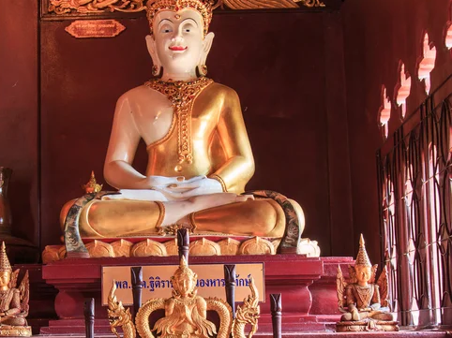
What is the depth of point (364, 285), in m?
3.04
